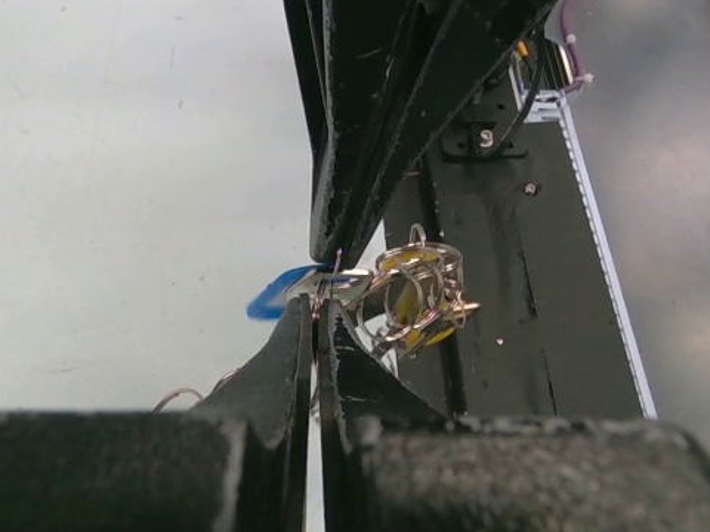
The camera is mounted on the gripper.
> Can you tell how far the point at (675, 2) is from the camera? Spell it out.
fifty-eight centimetres
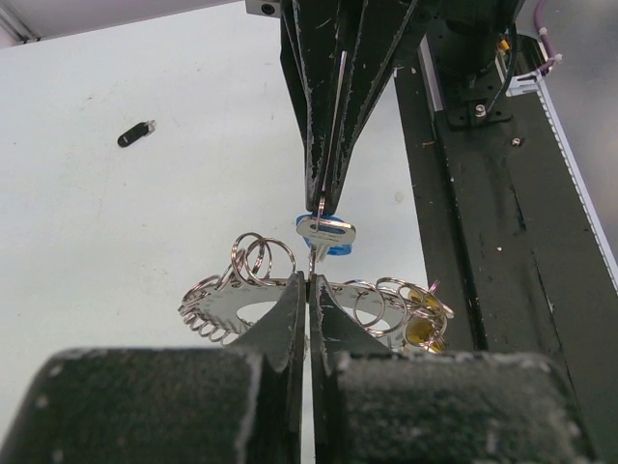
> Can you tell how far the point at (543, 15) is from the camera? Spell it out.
forty-nine centimetres
